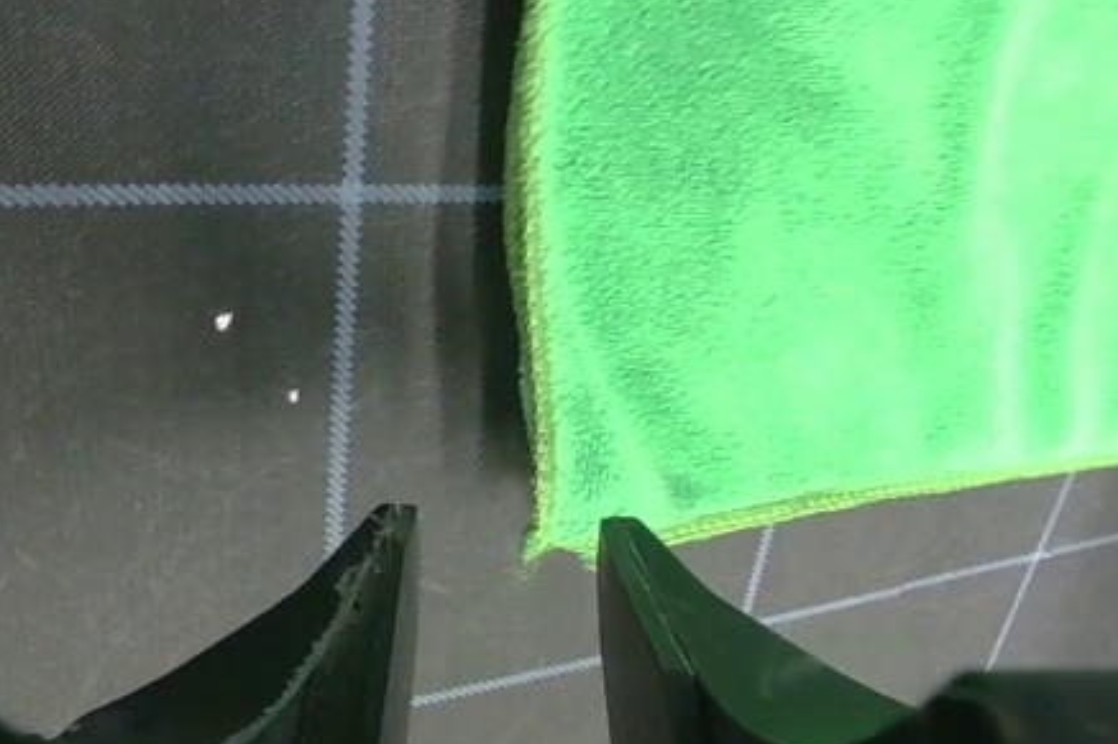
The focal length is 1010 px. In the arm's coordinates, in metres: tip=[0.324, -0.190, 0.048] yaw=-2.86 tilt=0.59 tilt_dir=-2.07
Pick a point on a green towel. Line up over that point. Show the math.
Green towel: at (927, 129)
Where the gripper would land: (416, 429)
Offset right in the image: about 0.103 m
Offset up in the image: about 0.046 m
Image right, in the arm's axes = (cos(yaw), sin(yaw)) = (cos(-2.86), sin(-2.86)) = (-0.961, -0.278)
Image up, in the arm's axes = (-sin(yaw), cos(yaw)) = (0.278, -0.961)
Move = offset right * image right + offset up * image up = 0.103 * (-0.961, -0.278) + 0.046 * (0.278, -0.961) = (-0.086, -0.073) m
New position = tip + move = (0.324, -0.190) + (-0.086, -0.073) = (0.238, -0.263) m
Distance to move = sqrt((-0.086)^2 + (-0.073)^2) = 0.113 m
Lined up before moving (within 0.02 m)? 0.113 >= 0.02, so no
